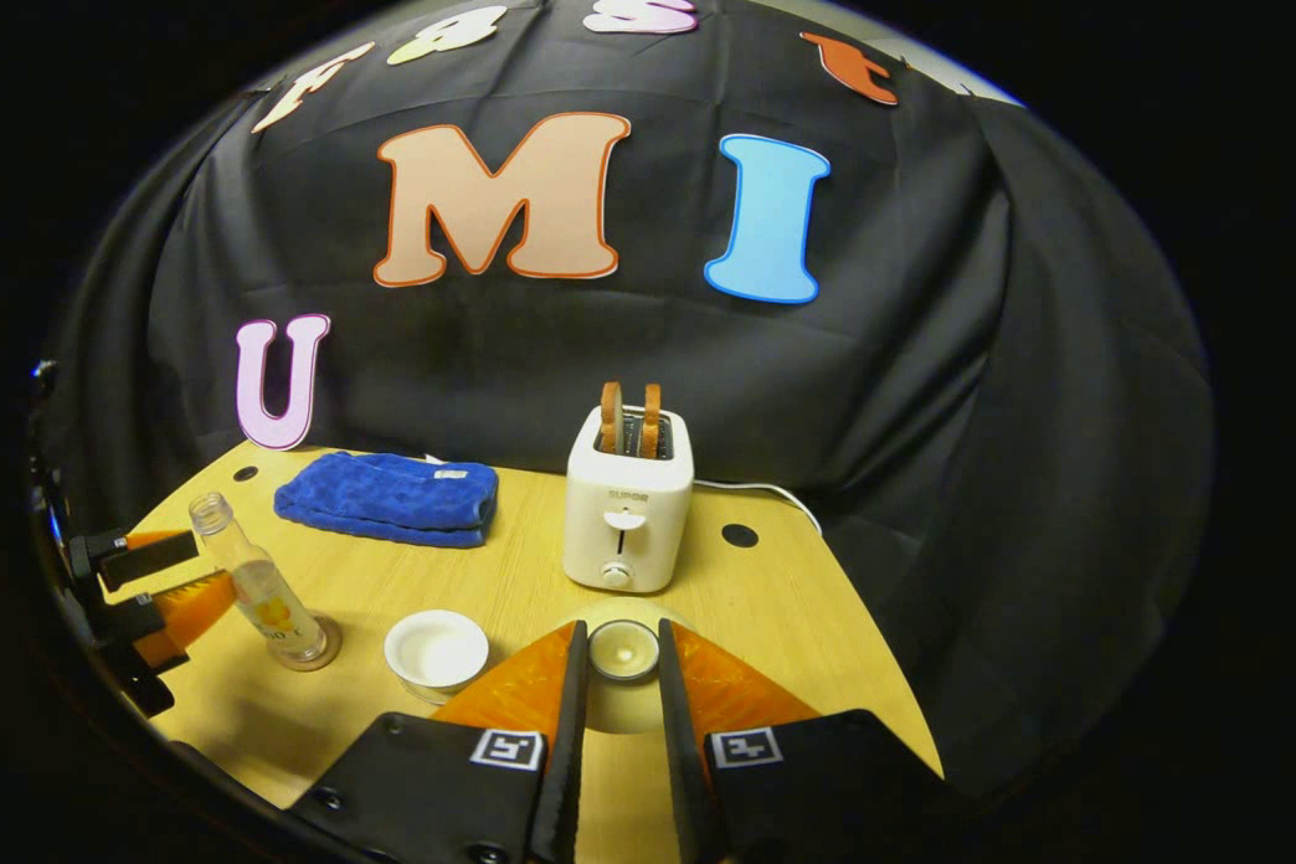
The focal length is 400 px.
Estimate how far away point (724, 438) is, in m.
0.584
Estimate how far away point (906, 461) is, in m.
0.564
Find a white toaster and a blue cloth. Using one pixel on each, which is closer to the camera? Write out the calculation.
White toaster: at (627, 492), depth ≈ 35.3 cm
Blue cloth: at (390, 498), depth ≈ 47.7 cm
Compare the depths: 35.3 < 47.7
Closer to the camera: white toaster
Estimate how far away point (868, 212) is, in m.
0.397
